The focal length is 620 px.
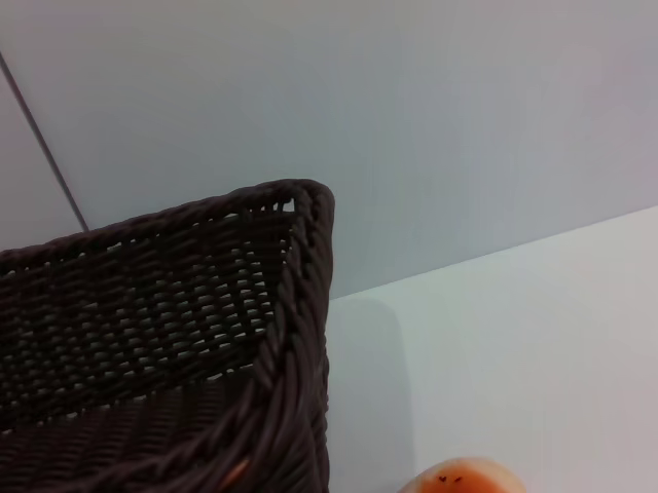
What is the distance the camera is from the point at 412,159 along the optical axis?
36.0 cm

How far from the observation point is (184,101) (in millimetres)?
334

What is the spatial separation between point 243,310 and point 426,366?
3.96 inches

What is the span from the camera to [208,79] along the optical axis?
330mm

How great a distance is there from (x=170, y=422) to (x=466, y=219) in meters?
0.205

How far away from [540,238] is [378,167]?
4.58 inches

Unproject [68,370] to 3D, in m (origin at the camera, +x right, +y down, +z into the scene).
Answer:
(-0.146, 0.067, 0.343)

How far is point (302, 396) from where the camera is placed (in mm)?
164

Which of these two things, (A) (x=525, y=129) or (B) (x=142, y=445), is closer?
(B) (x=142, y=445)

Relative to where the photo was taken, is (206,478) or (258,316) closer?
(206,478)

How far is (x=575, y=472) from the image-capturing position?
24.7 cm

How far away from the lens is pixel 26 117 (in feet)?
1.084

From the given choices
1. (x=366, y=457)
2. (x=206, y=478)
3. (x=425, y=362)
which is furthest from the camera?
(x=425, y=362)

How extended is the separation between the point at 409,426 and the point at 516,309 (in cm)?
9.9

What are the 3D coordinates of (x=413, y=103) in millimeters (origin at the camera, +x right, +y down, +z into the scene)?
(43, -80, 345)

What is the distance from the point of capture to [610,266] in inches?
13.99

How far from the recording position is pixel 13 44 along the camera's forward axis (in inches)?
12.35

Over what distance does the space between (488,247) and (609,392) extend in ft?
0.445

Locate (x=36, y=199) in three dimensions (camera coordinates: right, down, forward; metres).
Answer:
(-0.167, -0.027, 0.351)

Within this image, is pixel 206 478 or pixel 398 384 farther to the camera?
pixel 398 384

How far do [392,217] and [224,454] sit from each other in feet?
0.802

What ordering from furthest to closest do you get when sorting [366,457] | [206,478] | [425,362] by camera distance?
[425,362] > [366,457] > [206,478]

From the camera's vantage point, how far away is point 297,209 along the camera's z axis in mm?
270
